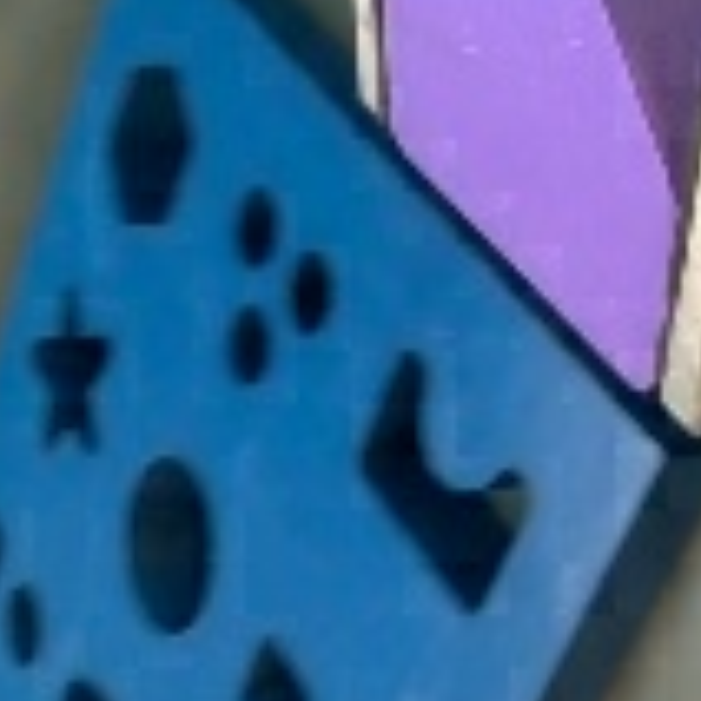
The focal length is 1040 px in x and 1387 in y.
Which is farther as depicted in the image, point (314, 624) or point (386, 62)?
point (314, 624)

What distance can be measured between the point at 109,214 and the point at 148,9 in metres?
0.052

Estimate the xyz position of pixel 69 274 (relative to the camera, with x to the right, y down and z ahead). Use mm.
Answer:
(-96, -19, 374)

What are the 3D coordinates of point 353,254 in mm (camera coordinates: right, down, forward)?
(2, -20, 292)

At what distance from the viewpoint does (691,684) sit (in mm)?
274

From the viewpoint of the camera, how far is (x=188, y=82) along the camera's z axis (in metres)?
0.337

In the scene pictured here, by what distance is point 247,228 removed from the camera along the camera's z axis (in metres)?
0.325

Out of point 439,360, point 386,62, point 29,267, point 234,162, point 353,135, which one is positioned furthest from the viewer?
point 29,267

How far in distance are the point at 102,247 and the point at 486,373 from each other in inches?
6.18

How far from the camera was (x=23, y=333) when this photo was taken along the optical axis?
39.1cm

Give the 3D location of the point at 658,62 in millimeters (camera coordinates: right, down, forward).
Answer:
(37, -26, 120)

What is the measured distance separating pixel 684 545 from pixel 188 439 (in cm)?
15.4

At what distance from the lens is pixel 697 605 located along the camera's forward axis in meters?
0.274

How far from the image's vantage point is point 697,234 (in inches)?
4.59

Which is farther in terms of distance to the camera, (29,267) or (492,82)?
(29,267)

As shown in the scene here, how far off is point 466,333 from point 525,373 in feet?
0.064

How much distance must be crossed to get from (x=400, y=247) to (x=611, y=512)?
3.18 inches

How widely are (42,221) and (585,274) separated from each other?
28.2cm

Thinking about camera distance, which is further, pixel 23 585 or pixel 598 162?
pixel 23 585

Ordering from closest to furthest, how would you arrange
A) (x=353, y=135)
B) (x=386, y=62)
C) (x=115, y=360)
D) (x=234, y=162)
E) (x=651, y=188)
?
(x=651, y=188)
(x=386, y=62)
(x=353, y=135)
(x=234, y=162)
(x=115, y=360)

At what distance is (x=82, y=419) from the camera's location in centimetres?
38.5

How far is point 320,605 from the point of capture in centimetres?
29.6

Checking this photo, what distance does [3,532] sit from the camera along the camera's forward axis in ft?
1.299
